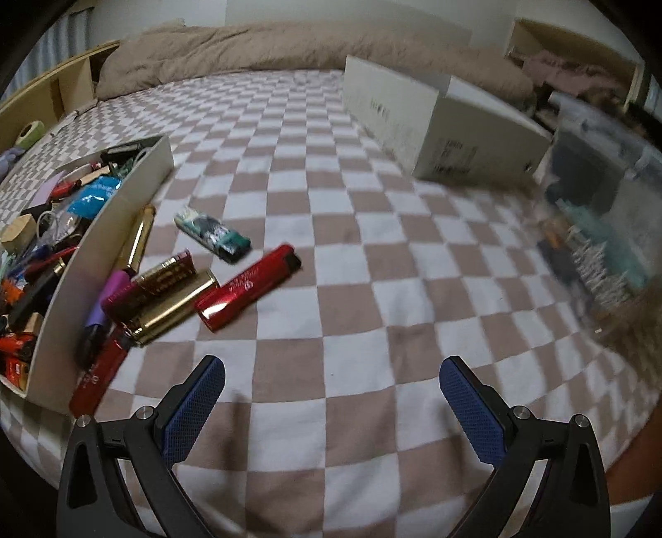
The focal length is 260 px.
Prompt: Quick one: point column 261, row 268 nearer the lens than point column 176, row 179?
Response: Yes

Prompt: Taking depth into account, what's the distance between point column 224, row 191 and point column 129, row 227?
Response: 10 cm

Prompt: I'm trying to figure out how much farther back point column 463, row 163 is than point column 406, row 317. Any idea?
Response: 10 cm

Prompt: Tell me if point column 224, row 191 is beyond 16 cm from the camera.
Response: Yes

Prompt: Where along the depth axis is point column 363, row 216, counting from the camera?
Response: 22 cm

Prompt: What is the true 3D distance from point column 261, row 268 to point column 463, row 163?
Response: 28 cm

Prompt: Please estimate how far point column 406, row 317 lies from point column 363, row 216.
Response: 10 cm

